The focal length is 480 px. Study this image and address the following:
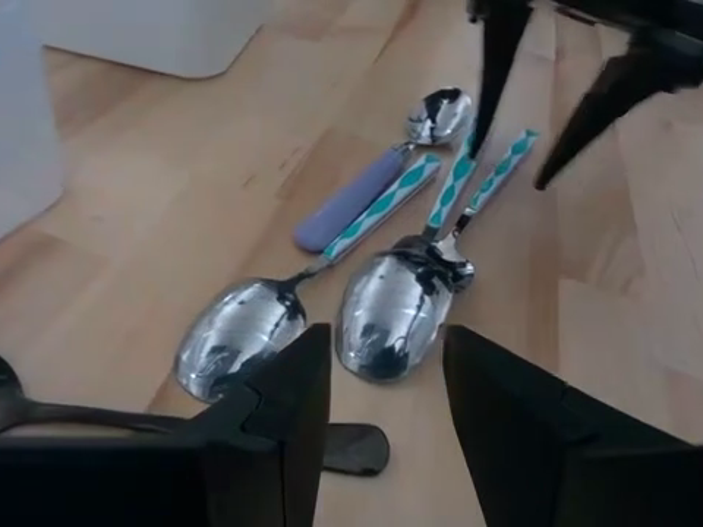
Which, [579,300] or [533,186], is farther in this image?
[533,186]

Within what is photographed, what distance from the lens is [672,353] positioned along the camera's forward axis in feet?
0.682

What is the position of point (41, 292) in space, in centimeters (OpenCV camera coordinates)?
(-11.6, 1.1, 17.6)

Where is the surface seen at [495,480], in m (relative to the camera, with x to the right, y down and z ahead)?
(0.024, 0.036, 0.078)

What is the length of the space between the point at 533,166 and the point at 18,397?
27.9 centimetres

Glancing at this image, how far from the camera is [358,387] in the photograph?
172 millimetres

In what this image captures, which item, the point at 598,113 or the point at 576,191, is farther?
the point at 576,191

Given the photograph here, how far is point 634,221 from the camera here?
0.883ft

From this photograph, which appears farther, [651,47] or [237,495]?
[651,47]

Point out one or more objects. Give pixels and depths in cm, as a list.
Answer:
- spoon bowls (391, 322): 17.9 cm

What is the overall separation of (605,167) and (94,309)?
0.980 feet

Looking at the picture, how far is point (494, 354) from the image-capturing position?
0.285 feet

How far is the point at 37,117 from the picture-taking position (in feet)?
0.631

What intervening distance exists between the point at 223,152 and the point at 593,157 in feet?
0.767

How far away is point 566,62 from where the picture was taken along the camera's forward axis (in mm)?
410

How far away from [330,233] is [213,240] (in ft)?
0.169

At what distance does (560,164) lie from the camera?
0.777 feet

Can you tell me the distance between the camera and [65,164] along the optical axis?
22.3 cm
